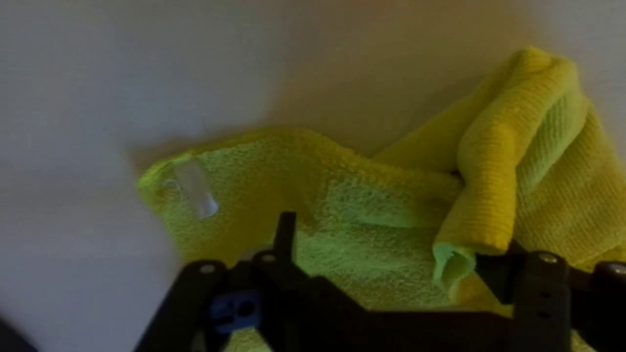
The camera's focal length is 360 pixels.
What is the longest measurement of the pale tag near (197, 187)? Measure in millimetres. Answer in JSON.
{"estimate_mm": 39}
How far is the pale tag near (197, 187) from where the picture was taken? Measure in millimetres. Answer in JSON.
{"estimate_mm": 230}
